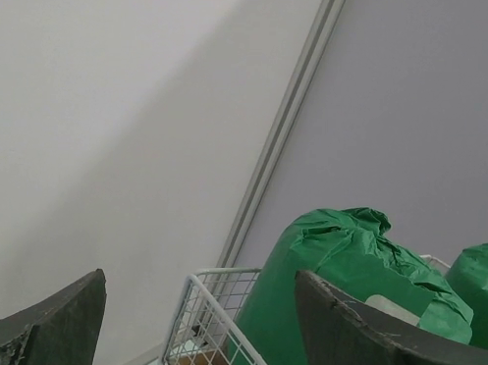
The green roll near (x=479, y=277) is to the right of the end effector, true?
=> yep
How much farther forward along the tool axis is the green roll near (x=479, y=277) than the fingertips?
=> That'd be 5.4 cm.
